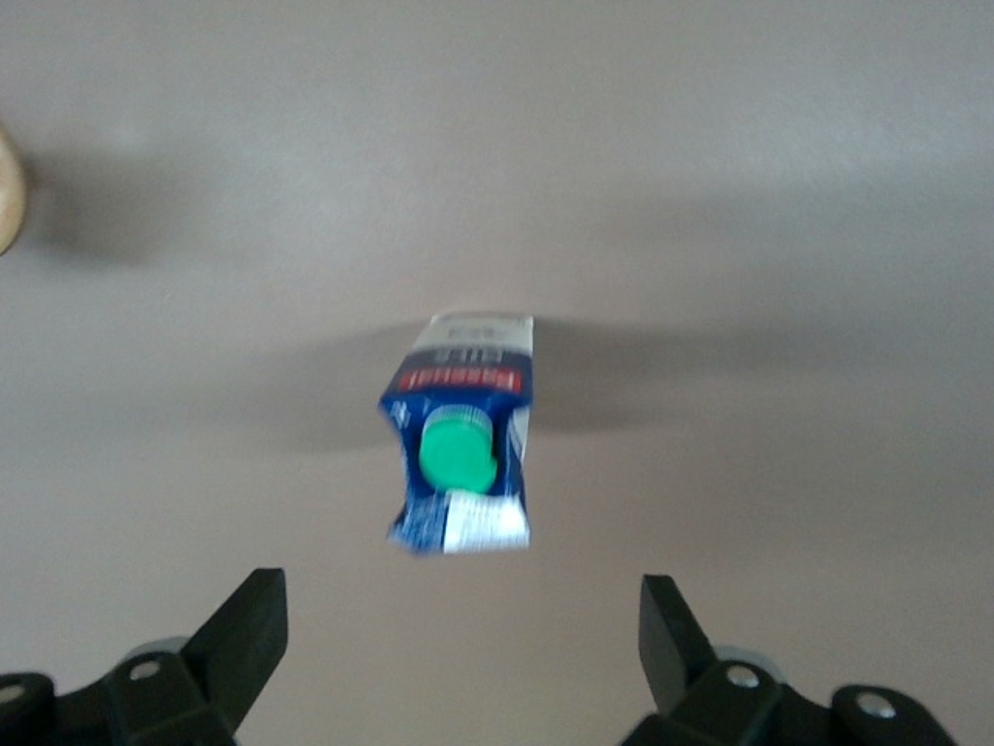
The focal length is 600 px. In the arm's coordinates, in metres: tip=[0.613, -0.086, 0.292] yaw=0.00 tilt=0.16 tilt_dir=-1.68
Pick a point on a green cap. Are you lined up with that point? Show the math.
Green cap: at (457, 459)
Going straight down, the gripper lands at: (481, 470)
Offset right in the image ≈ -0.010 m
Offset up in the image ≈ 0.005 m
Image right, in the arm's axes = (cos(yaw), sin(yaw)) = (cos(0.00), sin(0.00)) = (1.000, 0.000)
Image up, in the arm's axes = (-sin(yaw), cos(yaw)) = (0.000, 1.000)
Move = offset right × image right + offset up × image up = -0.010 × (1.000, 0.000) + 0.005 × (0.000, 1.000) = (-0.010, 0.005) m
New position = tip + move = (0.613, -0.086) + (-0.010, 0.005) = (0.603, -0.081) m
Distance to move = √((-0.010)² + 0.005²) = 0.011 m
Lined up (within 0.02 m)? 0.011 < 0.02, so yes
